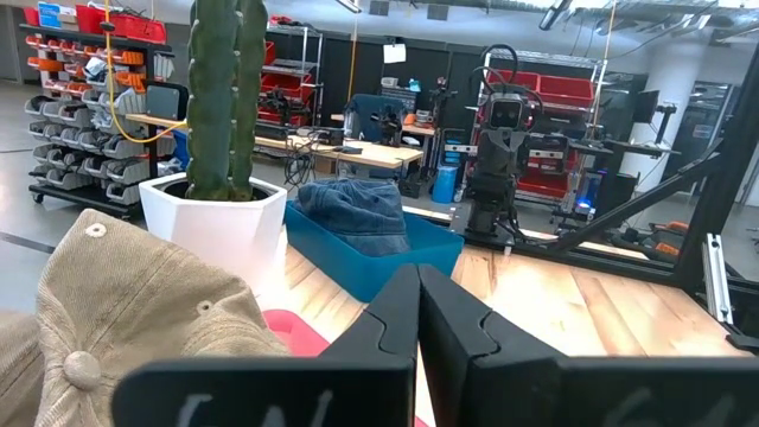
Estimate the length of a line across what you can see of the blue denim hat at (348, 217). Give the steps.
Real size ~ 14.1 cm
Edges: (310, 217), (402, 217)
Apparent size = 402 - 310 = 92 px
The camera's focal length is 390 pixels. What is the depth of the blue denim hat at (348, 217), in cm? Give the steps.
Depth = focal length * real size / apparent size = 390 * 14.1 / 92 = 59.8 cm
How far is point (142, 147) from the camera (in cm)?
282.0
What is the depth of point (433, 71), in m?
4.937
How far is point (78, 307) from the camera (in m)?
0.174
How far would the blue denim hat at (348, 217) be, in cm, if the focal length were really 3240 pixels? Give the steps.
Depth = focal length * real size / apparent size = 3240 * 14.1 / 92 = 496.6 cm
